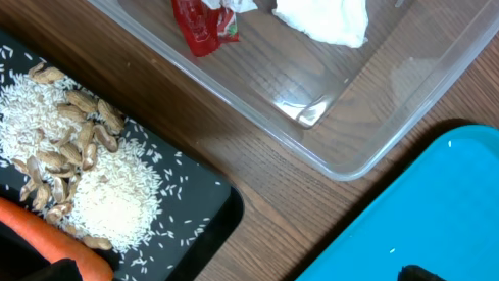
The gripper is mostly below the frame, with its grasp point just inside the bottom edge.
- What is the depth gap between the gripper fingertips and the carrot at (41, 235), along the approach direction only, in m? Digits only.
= 0.161
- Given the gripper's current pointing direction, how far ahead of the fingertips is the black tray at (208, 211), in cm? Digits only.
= 18.6
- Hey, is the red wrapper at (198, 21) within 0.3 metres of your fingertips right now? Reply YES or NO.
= YES
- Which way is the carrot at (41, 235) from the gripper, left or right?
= left
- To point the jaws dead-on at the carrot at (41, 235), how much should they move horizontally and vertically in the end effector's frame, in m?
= 0.176 left and 0.116 down
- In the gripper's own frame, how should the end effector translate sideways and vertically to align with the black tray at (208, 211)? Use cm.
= 2.9 left and 10.7 down
